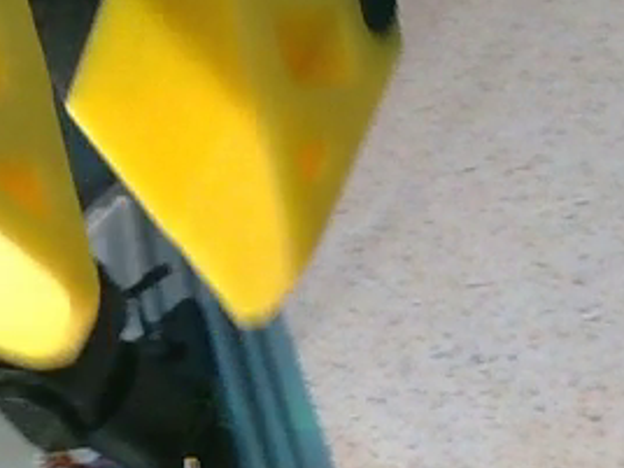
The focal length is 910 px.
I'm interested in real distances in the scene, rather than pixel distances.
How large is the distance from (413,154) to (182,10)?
438 mm

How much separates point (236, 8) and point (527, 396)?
32.5cm

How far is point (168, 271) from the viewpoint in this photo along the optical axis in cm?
63.5

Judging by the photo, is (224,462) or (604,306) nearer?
(604,306)

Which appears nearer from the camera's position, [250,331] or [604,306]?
[604,306]

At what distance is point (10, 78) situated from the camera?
85 mm

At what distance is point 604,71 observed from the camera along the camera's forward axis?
48.3 cm

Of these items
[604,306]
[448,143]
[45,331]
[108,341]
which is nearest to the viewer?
[45,331]

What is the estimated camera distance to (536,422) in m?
0.389

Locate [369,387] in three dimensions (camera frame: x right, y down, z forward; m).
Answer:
(0.028, 0.077, 0.460)

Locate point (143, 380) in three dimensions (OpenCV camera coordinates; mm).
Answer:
(-91, 79, 480)

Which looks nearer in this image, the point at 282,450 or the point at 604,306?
the point at 604,306

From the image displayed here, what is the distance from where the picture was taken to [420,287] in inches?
18.81

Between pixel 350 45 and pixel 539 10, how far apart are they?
0.464m

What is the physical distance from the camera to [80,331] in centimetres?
8.7

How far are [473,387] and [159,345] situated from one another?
23.9 cm

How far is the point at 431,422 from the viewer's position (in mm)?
423

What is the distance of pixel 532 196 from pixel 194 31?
374 mm

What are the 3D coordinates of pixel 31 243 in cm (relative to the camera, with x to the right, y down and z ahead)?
(-2.6, 0.1, 8.2)

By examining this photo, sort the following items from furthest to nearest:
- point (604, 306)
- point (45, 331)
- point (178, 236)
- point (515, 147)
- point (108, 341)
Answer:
1. point (515, 147)
2. point (108, 341)
3. point (604, 306)
4. point (178, 236)
5. point (45, 331)

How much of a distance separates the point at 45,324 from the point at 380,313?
406 mm

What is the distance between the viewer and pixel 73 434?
1.464 ft

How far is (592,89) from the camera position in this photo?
481 millimetres
